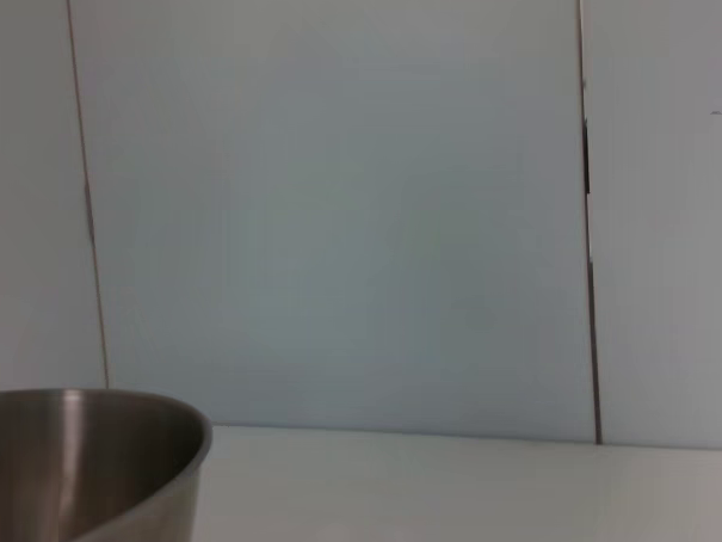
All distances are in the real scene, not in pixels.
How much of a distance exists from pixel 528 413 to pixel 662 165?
0.184 m

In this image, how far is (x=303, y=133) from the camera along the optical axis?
1.737 feet

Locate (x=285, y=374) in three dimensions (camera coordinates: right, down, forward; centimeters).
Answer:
(-5.8, 8.0, 56.1)

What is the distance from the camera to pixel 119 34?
1.898 feet

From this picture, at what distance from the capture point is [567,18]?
17.79 inches

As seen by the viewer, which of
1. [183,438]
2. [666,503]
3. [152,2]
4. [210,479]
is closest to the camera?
[183,438]

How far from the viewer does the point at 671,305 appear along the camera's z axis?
1.478 feet

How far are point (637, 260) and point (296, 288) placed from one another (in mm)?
243

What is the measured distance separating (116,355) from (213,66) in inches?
10.05

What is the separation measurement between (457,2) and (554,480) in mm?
308

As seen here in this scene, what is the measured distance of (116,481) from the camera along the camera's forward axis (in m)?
0.303

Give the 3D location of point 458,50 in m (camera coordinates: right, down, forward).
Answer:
(0.065, -0.146, 0.480)

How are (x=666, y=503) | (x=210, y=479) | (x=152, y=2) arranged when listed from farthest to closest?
(x=152, y=2)
(x=210, y=479)
(x=666, y=503)

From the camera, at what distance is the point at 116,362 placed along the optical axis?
0.621 metres

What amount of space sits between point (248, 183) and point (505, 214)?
0.197 meters

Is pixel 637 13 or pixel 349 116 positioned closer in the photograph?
pixel 637 13

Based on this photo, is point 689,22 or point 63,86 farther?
point 63,86

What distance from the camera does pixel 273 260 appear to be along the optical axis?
55.2 cm

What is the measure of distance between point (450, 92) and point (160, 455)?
1.011ft

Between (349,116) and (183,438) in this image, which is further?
(349,116)

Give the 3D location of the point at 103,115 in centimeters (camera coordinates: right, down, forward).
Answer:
(-20.9, -12.6, 59.4)

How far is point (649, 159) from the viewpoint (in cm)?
44.5

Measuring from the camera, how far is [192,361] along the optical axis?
592mm
